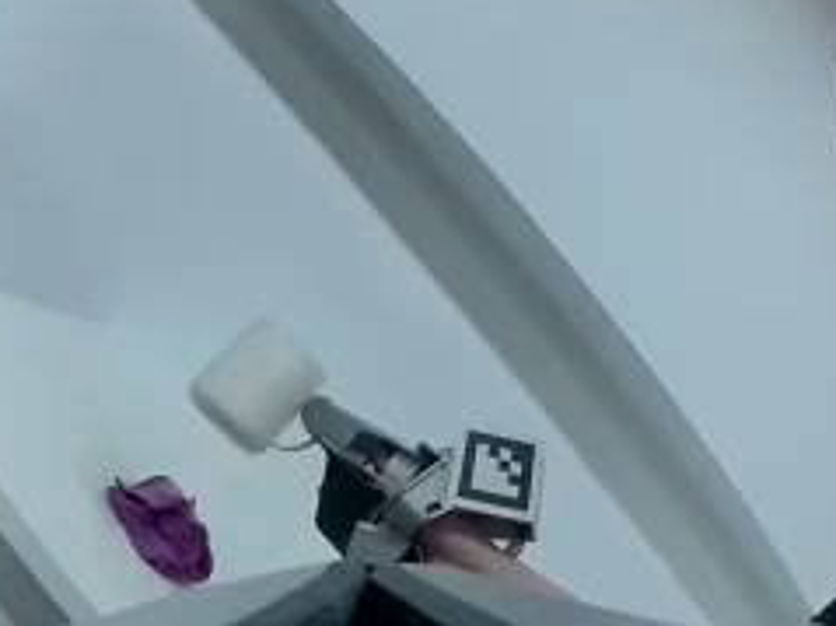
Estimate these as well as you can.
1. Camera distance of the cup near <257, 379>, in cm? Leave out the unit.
41.7
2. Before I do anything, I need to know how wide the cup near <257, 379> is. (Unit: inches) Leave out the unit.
3.5
